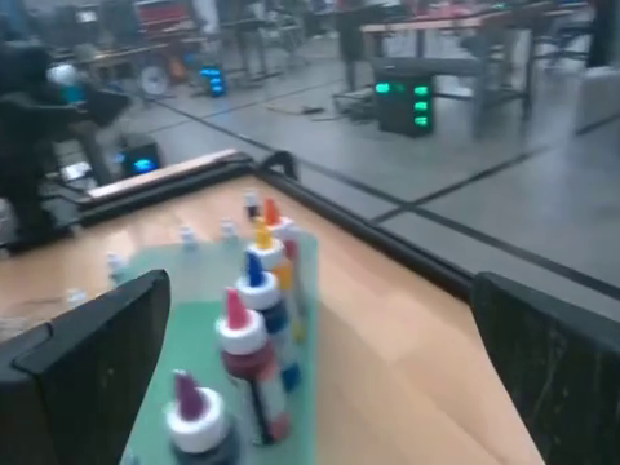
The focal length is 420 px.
Work out how far the surface at (500, 35) is from the camera's viewpoint.
Approx. 3.1 m.
What is the distance between the camera and the surface at (521, 355)?
Approx. 0.1 m.
Give me the direct distance from the surface at (521, 355) to the surface at (505, 163).
Approx. 3.0 m.
Say the depth of the surface at (315, 328).
Approx. 0.4 m.
Can you tell if the surface at (447, 408) is closer to the camera than the surface at (505, 163)? (yes/no)
Yes.
Tell me the distance between the surface at (315, 328) and the surface at (406, 173).
Approx. 2.6 m.
Find the distance between the surface at (447, 408) and the surface at (611, 154).
Approx. 3.1 m.
what depth is the surface at (611, 154) at
Approx. 2.8 m.
